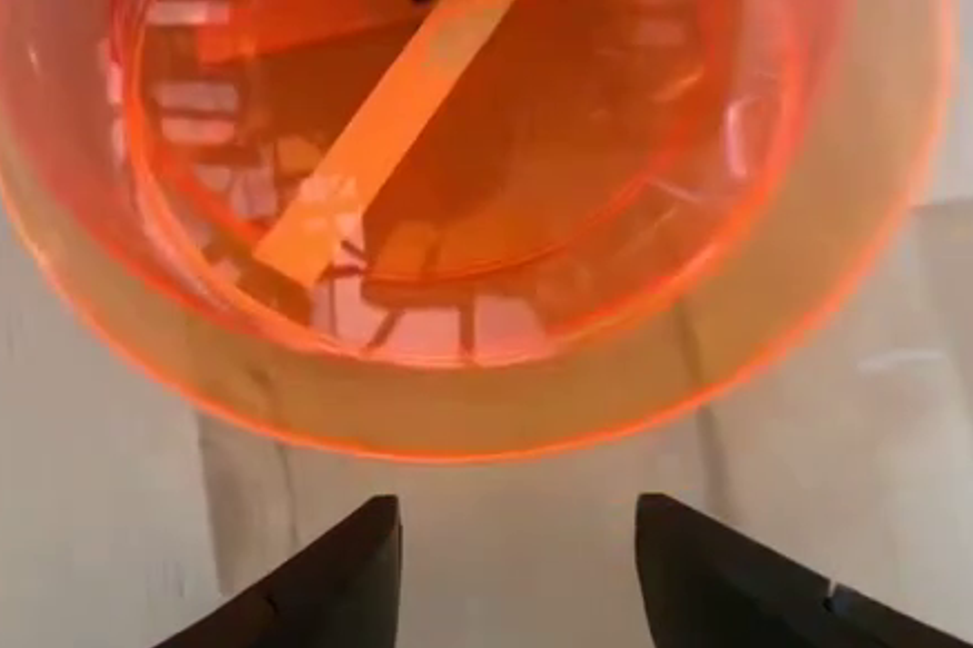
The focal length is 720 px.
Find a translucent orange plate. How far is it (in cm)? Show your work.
Position in the image: (453, 223)
Opposite edges: (18, 226), (893, 226)
Apparent span = 893 − 18 = 875 px
Real span ≈ 16.5 cm
Depth = focal length × real span ÷ apparent span = 720 × 16.5 ÷ 875 = 13.6 cm
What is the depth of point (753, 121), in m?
0.138
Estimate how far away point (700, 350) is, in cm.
13.1
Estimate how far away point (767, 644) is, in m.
0.071
